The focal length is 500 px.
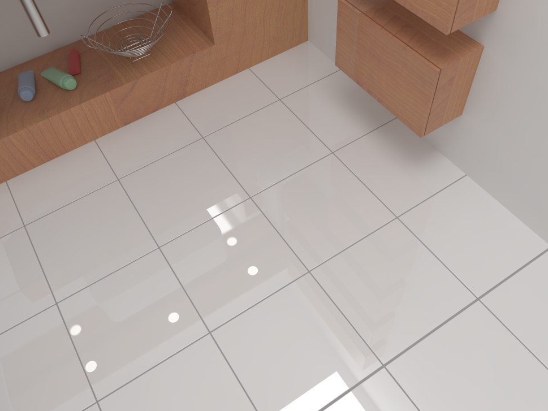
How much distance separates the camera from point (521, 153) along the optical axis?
54.9 inches

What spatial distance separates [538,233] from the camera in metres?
1.49

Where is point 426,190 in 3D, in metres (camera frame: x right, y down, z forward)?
(0.49, -0.05, 1.61)

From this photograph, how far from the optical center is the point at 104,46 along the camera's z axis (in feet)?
5.91

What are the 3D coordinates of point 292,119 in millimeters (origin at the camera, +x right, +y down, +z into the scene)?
(68, -315, 1840)

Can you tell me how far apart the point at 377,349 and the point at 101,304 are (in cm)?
79

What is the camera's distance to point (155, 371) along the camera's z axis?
4.34 feet

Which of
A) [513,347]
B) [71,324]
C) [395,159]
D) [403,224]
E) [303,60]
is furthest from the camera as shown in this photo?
[303,60]

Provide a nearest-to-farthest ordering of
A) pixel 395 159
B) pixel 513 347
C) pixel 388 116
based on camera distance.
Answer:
pixel 513 347, pixel 395 159, pixel 388 116

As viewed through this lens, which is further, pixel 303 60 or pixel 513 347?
pixel 303 60

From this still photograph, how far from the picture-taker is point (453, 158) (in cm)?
166

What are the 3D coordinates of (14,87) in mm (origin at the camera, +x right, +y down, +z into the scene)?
(-926, -422, 1785)

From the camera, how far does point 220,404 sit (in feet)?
4.14

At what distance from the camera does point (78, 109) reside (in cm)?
172

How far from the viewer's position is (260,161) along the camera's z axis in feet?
5.67

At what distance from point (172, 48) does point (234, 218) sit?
2.37 feet

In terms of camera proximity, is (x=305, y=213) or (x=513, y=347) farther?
(x=305, y=213)

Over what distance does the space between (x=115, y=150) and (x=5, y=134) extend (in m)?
0.35

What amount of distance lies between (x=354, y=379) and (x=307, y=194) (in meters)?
0.61

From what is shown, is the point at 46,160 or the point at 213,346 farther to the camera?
the point at 46,160

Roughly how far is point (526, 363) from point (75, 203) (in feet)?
4.67

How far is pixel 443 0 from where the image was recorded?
3.78 ft

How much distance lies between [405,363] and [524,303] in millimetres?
378
